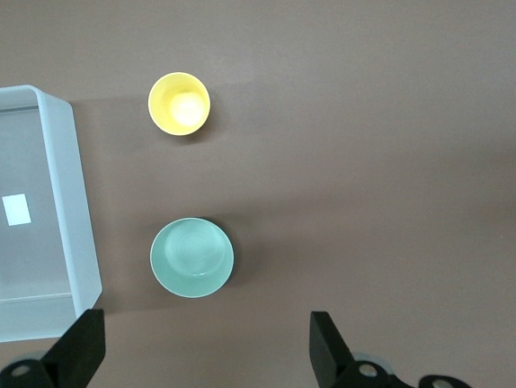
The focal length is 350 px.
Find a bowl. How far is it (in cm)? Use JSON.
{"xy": [191, 250], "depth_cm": 53.1}
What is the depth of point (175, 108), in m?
0.50
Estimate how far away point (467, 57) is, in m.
0.49
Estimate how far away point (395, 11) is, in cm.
47.9
